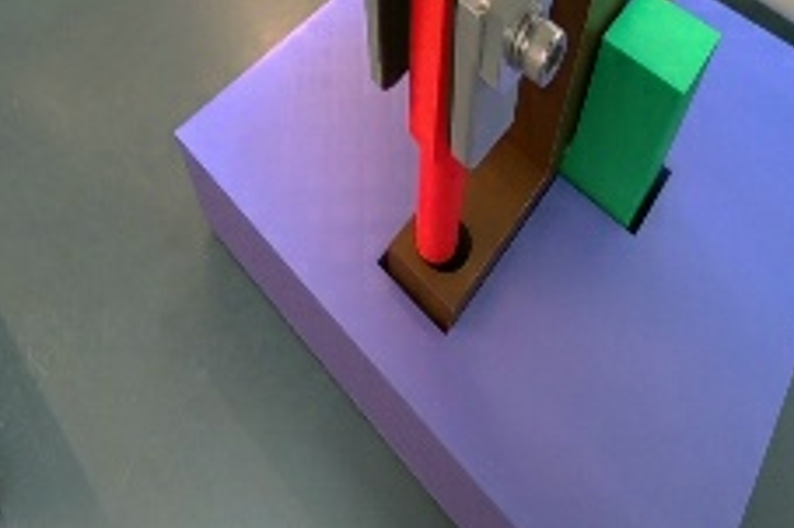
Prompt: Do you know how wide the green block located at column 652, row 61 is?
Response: Looks like 2.9 cm.

